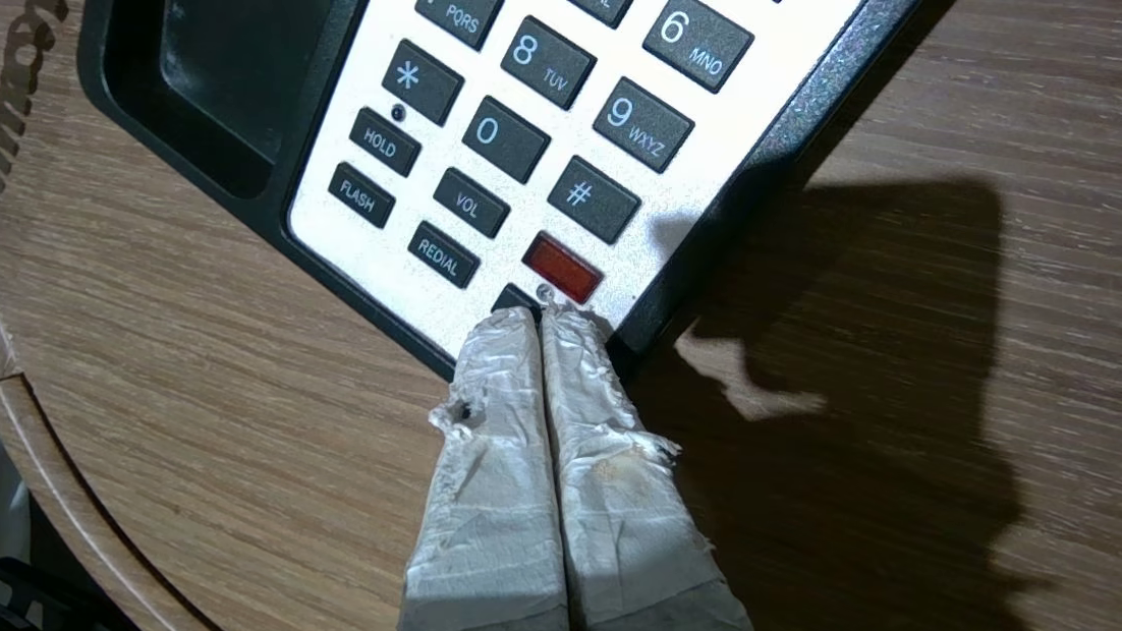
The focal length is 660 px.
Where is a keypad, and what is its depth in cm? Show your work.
Pixel: (527, 144)
Edges: (473, 118), (537, 161)
Span in pixels = √((537 - 473)² + (161 - 118)²) = 77 px
Actual span ≈ 1.4 cm
Distance = focal length · actual span / span in pixels = 660 · 1.4 / 77 = 12.0 cm
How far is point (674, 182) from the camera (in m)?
0.11
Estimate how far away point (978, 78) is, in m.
0.12
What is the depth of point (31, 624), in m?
0.47
